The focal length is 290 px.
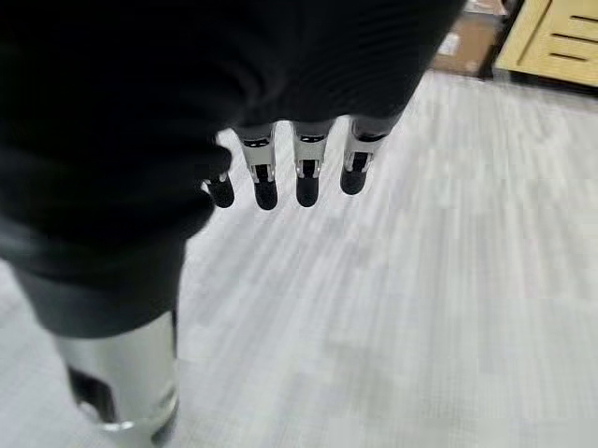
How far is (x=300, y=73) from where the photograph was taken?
63 millimetres

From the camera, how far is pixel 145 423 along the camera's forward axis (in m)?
0.078

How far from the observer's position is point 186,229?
6.1 cm

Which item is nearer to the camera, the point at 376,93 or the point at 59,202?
the point at 59,202

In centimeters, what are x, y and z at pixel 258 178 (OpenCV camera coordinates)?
(-1.5, -3.4, 16.9)

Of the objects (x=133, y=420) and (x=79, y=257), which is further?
(x=133, y=420)

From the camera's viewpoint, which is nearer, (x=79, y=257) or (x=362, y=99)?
(x=79, y=257)

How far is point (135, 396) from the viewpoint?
0.240 ft

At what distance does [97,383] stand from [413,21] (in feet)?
0.388

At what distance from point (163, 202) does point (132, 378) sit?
0.045 m

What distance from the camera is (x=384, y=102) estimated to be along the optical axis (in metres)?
0.077

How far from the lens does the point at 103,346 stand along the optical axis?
0.210ft

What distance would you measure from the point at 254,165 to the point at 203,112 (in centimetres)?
10.2

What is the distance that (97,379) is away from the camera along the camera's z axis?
0.068 metres

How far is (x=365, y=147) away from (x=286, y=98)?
7.4 cm

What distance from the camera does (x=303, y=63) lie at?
61mm

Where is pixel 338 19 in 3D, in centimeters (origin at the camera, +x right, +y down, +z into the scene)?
(1.2, -4.9, 6.6)

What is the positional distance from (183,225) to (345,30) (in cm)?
4.9

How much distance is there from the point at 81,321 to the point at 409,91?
94mm

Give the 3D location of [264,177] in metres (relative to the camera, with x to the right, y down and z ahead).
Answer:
(-0.012, -0.035, 0.168)

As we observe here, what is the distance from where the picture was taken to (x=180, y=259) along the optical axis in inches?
2.63
